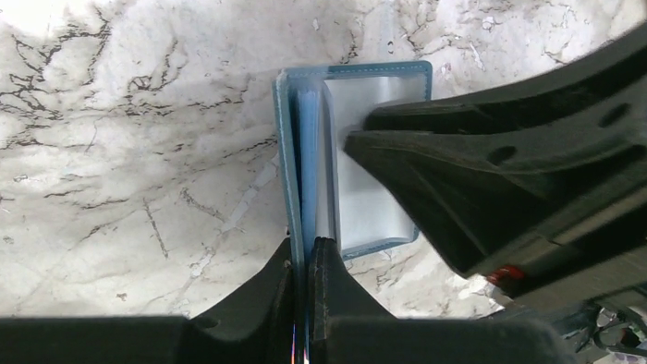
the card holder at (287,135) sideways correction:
Left 0.004 metres.
